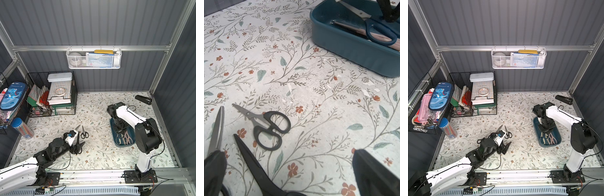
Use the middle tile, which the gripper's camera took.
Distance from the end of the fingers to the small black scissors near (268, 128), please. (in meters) 0.126 meters.
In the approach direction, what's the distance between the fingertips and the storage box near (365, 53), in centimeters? 18.9 centimeters.
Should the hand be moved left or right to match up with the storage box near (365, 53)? Right.
